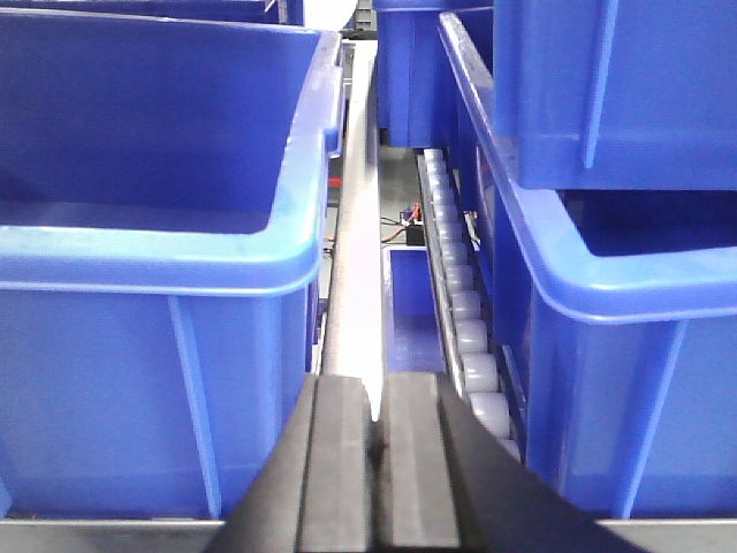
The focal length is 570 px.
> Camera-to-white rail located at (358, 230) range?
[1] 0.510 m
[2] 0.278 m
[1] 0.510 m
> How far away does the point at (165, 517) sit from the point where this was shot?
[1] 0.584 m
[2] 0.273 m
[2] 0.273 m
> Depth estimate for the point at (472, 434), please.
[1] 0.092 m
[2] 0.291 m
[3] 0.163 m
[1] 0.092 m
